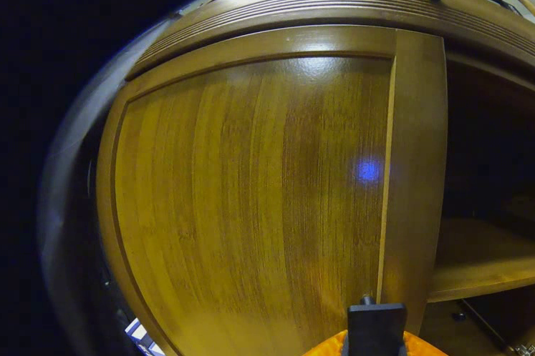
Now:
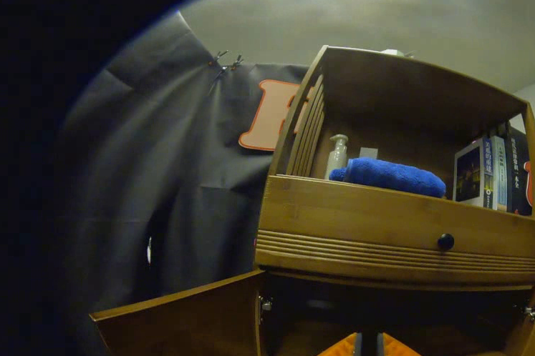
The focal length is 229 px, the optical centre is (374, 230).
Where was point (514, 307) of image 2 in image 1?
out of view
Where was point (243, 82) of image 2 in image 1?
out of view
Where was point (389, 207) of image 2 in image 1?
out of view
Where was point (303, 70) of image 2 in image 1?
out of view
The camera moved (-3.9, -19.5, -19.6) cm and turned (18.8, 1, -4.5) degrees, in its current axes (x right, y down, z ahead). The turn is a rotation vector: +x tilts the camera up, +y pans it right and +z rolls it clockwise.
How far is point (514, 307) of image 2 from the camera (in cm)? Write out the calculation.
Match in image 1: out of view, so can't triangulate
Estimated depth ≈ 41.3 cm
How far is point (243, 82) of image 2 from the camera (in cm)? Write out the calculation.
Match in image 1: out of view, so can't triangulate
Estimated depth ≈ 58.8 cm
